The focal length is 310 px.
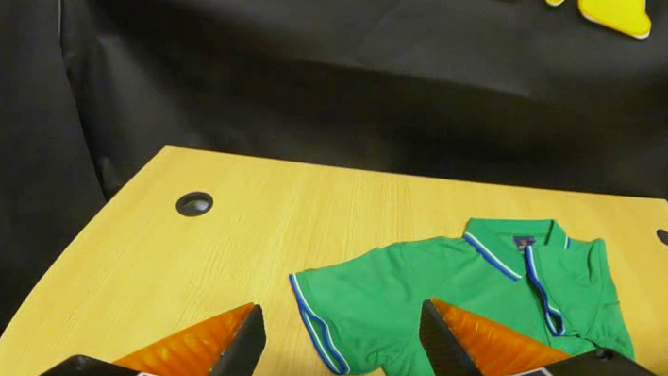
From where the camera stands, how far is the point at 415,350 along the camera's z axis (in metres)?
0.221

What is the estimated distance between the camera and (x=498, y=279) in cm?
27.4

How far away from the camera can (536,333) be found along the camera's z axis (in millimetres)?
209

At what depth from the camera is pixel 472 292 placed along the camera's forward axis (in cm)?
26.4

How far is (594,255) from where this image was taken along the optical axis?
0.266m

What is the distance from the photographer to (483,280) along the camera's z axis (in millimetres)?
275

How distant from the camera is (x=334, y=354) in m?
0.221

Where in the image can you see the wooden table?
(171, 260)

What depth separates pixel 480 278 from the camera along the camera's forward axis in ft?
0.911
